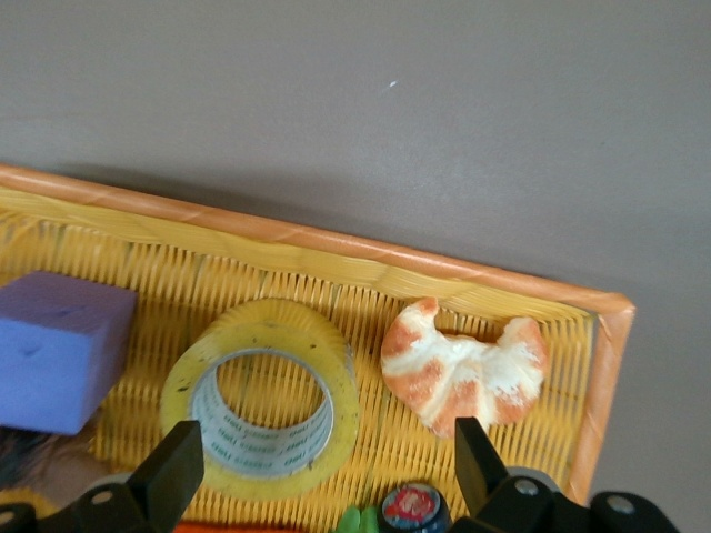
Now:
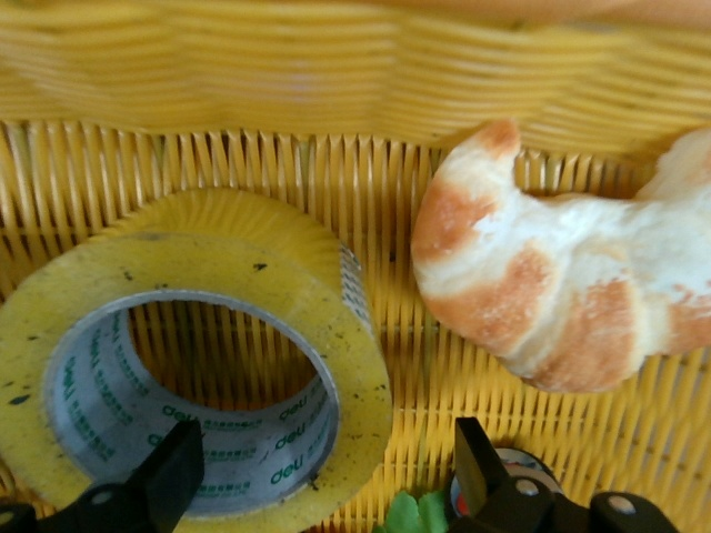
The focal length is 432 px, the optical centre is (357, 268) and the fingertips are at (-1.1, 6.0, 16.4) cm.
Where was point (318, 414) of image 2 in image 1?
[316, 432]
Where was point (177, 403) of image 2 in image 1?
[231, 416]
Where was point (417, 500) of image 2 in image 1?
[360, 512]
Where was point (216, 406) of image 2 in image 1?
[251, 422]
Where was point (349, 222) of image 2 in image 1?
[351, 329]
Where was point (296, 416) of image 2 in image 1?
[300, 435]
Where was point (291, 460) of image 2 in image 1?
[297, 454]
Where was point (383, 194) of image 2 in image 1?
[371, 318]
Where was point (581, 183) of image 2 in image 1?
[475, 329]
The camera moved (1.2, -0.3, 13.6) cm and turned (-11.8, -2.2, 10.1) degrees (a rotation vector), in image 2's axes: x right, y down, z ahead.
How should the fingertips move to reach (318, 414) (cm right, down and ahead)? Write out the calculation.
Same point in image 1: (316, 432)
Lens distortion: small
With the camera's turn undone = (316, 432) rotated by (11.8, 2.2, -10.1) degrees = (355, 339)
Shift in y = 339 - 414 = -75 px
Pixels from centre = 339 - 268 = 71 px
Depth = (focal length * move down - pixels from centre * move ahead) / shift = (432 * (-0.3) - 71 * 13.6) / (-75) = (-129.6 - 965.6) / (-75) = -1095.2 / (-75) = 14.6 cm
Right of the camera = (x - centre x) * depth / focal length = (318 - 357) * 14.6 / 432 = -1.3 cm
Down from the camera = (y - centre y) * depth / focal length = (414 - 268) * 14.6 / 432 = 4.9 cm
Offset = (right, down, depth) - fingertips = (-1.3, 4.9, 14.6) - (-1.1, 6.0, 16.4) = (-0.2, -1.1, -1.8) cm
Would the fingertips close on that exact spot? maybe
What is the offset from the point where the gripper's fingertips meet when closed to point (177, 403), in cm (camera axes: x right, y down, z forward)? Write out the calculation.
Same point in image 1: (231, 416)
Lens distortion: small
With the camera's turn undone = (231, 416) rotated by (11.8, 2.2, -10.1) degrees = (273, 338)
Shift in x = 273 - 177 = 96 px
Pixels from centre = 273 - 357 = -84 px
Depth = (focal length * move right - pixels from centre * move ahead) / shift = (432 * 1.2 - (-84) * 13.6) / 96 = (518.4 - (-1142.4)) / 96 = 1660.8 / 96 = 17.3 cm
Right of the camera = (x - centre x) * depth / focal length = (177 - 357) * 17.3 / 432 = -7.2 cm
Down from the camera = (y - centre y) * depth / focal length = (403 - 268) * 17.3 / 432 = 5.4 cm
Offset = (right, down, depth) - fingertips = (-7.2, 5.4, 17.3) - (-1.1, 6.0, 16.4) = (-6.1, -0.6, 0.9) cm
Would the fingertips close on that exact spot? no
